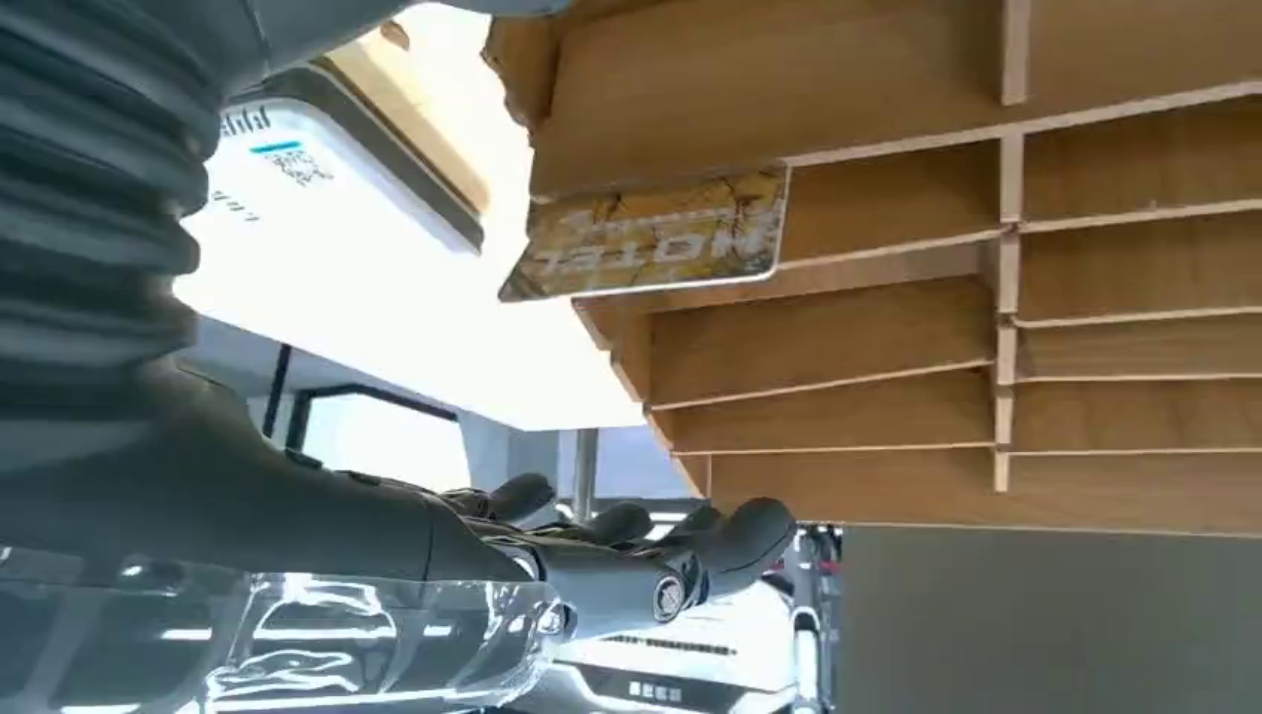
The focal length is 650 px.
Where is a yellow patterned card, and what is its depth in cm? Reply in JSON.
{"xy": [657, 240], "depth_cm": 12.4}
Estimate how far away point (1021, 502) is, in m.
0.200
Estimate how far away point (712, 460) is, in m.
0.248
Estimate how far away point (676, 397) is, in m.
0.205
